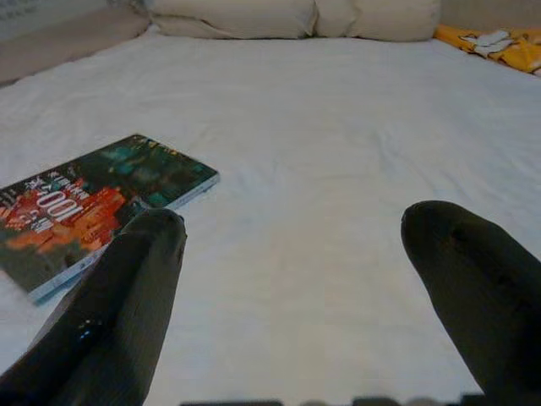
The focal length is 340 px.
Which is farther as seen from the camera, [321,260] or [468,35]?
[468,35]

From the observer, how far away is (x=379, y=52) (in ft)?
2.737

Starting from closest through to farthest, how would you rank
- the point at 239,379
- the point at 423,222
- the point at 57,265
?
the point at 423,222
the point at 239,379
the point at 57,265

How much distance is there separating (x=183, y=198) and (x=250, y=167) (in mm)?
95

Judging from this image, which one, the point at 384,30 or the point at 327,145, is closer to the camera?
the point at 327,145

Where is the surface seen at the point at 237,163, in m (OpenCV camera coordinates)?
(-0.039, -0.043, 0.405)

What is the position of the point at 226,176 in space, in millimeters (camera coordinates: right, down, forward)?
(-48, -26, 382)

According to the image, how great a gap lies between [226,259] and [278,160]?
17.3 centimetres

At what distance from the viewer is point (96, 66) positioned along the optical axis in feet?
2.523

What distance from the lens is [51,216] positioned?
30.6 cm

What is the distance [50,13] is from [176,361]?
3.083 feet

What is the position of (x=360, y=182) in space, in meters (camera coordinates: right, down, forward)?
(0.099, -0.020, 0.376)

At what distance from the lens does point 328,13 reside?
3.109ft

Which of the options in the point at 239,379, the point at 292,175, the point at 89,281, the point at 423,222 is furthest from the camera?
the point at 292,175

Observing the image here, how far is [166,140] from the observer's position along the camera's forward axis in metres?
0.453

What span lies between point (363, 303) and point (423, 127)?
34.5 centimetres

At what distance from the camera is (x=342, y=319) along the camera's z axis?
0.235 m

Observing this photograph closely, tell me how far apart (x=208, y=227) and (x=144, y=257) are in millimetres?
242

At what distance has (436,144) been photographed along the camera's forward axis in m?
0.452

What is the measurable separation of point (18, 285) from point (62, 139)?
266 millimetres

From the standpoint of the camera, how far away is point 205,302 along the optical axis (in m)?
0.246

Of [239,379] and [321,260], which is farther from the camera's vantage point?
[321,260]

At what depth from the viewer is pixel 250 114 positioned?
531mm
